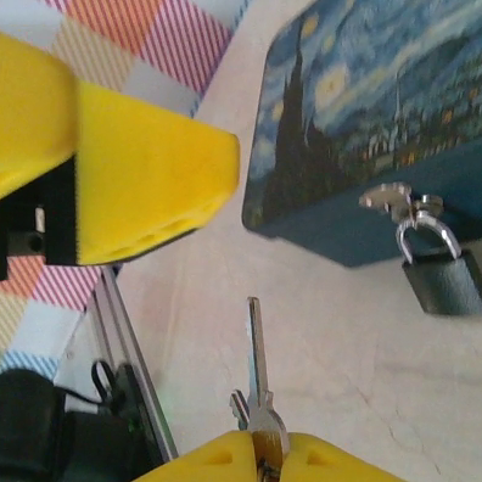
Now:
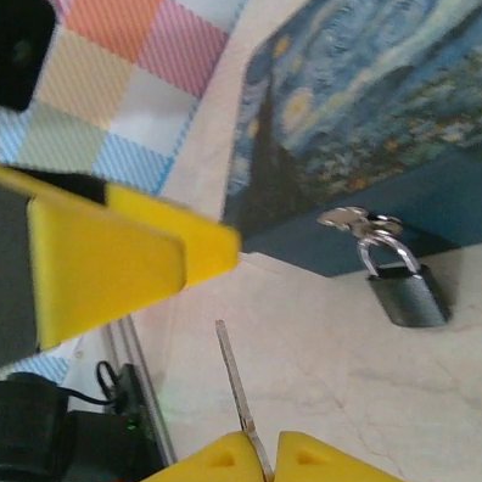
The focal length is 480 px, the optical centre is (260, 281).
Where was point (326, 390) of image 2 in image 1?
[350, 384]
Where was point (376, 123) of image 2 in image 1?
[429, 95]
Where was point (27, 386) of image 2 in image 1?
[24, 382]
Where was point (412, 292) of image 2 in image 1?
[451, 279]
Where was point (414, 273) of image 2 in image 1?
[455, 258]
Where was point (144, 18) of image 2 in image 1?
[148, 10]
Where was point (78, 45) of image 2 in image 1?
[80, 36]
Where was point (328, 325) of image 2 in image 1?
[350, 318]
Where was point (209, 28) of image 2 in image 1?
[213, 22]
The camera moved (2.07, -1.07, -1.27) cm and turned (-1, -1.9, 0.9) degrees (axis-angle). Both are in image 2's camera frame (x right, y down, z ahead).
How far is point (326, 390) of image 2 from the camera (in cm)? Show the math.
Same point in image 1: (350, 384)
Lens distortion: small
With the camera's turn undone = (350, 384) rotated by (1, 1.9, -0.9) degrees = (368, 374)
Disparity in x = 368 - 326 = 42 px
Pixels from centre = 368 - 260 = 108 px
Depth = (focal length · move right - pixels from centre · move ahead) / disparity = (480 · 2.07 - 108 · (-1.27)) / 42 = (993.6 - (-137.16)) / 42 = 1130.76 / 42 = 26.9 cm
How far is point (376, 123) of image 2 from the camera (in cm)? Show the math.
Same point in image 1: (429, 95)
Lens distortion: small
With the camera's turn undone = (429, 95) rotated by (1, 1.9, -0.9) degrees = (445, 80)
Disparity in x = 445 - 376 = 69 px
Pixels from centre = 445 - 260 = 185 px
Depth = (focal length · move right - pixels from centre · move ahead) / disparity = (480 · 2.07 - 185 · (-1.27)) / 69 = (993.6 - (-234.95)) / 69 = 1228.55 / 69 = 17.8 cm
